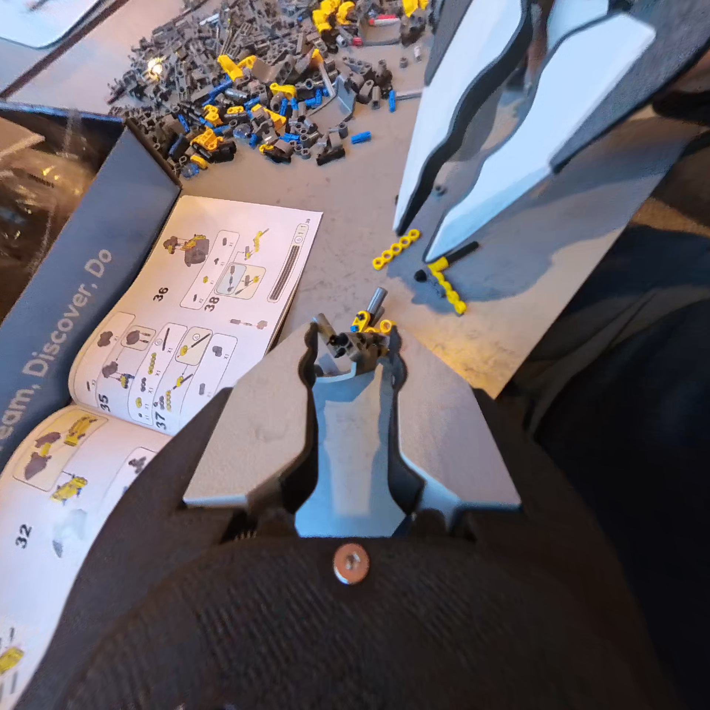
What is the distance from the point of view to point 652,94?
3.87 inches

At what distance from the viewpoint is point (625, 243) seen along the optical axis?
0.931ft

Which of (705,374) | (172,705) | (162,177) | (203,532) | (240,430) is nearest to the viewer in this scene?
(172,705)

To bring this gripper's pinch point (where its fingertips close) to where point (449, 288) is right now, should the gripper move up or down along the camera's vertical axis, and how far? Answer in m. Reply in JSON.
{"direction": "up", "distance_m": 0.027}

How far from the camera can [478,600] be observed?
0.046 metres

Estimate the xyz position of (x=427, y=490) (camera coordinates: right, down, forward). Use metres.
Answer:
(0.016, 0.030, 0.067)

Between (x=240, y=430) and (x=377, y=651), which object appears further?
(x=240, y=430)

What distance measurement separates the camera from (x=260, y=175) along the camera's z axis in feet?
0.809

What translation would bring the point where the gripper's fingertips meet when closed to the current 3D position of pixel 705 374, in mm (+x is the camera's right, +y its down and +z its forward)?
(193, 26, 12)

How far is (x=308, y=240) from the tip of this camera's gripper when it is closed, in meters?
0.103

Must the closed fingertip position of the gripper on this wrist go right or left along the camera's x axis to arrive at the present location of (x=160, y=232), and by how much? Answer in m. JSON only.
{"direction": "left", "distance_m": 0.158}

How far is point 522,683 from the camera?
0.038 m

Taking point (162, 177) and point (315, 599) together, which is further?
point (162, 177)

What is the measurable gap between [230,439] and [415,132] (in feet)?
0.526

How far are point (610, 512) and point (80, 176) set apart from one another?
0.405m

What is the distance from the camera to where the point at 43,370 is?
0.188 m

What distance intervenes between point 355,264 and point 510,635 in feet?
0.651

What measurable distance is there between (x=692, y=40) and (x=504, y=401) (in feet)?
0.863

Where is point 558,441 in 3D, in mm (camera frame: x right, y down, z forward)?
(157, 66, 229)

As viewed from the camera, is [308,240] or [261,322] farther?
[308,240]

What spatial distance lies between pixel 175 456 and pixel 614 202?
0.908ft

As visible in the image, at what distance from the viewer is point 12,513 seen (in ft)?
0.558

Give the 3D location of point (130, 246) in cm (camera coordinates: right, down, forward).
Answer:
(-16.7, -8.1, 22.1)

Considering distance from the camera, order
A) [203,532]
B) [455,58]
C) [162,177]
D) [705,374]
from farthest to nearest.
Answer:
[162,177]
[705,374]
[455,58]
[203,532]

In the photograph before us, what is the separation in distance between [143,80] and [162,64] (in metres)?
0.024

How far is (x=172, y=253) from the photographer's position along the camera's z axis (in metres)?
0.233

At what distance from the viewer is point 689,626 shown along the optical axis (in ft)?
0.415
